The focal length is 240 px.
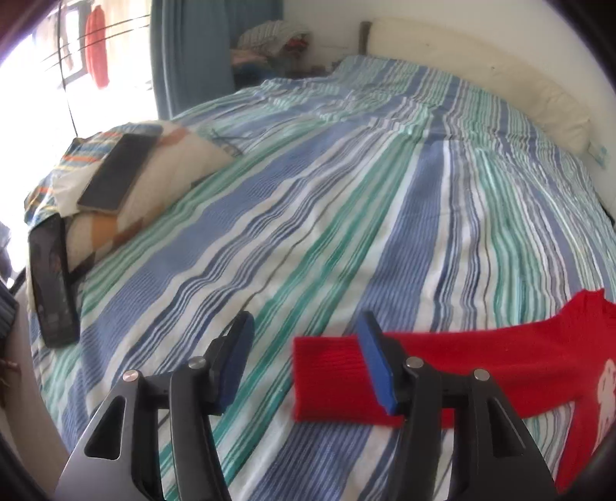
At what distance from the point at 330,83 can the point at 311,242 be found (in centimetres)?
96.3

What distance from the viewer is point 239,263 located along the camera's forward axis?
200 millimetres

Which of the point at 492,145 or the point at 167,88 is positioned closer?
the point at 492,145

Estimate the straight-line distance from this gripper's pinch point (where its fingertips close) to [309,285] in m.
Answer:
0.06

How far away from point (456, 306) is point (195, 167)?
1.115 ft

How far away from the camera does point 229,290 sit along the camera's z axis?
181 millimetres

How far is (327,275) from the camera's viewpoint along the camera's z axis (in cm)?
19.4

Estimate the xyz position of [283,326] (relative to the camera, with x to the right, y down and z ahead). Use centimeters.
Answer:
(-1.5, 5.2, 16.3)

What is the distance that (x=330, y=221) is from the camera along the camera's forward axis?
0.779ft

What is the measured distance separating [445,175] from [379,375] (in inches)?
14.13

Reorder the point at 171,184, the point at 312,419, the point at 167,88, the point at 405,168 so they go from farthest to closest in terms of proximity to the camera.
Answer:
the point at 167,88 > the point at 405,168 > the point at 171,184 > the point at 312,419

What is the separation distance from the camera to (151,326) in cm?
15.6

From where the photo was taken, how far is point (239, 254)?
206 mm

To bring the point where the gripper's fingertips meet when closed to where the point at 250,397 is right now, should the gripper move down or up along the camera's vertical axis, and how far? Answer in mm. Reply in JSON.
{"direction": "down", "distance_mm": 56}

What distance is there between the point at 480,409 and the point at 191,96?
5.236ft

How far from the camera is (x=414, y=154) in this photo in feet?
1.19

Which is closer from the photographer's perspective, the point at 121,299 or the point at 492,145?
the point at 121,299

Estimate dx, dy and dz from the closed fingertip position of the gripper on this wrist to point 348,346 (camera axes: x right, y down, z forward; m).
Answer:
(0.030, 0.028, 0.020)

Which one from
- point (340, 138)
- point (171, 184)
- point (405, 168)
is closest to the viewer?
point (171, 184)

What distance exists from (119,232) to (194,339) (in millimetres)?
172

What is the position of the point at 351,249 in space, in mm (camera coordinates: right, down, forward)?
(43, -4, 215)

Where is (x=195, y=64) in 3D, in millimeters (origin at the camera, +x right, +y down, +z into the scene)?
(-645, -1115, 960)

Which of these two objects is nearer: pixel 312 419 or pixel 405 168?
pixel 312 419

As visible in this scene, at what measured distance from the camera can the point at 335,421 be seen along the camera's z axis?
0.12 m

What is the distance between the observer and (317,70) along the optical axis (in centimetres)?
147.3

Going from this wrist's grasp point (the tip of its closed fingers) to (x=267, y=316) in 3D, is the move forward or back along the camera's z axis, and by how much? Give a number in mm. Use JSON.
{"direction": "forward", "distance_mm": 37}

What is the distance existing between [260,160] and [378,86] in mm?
979
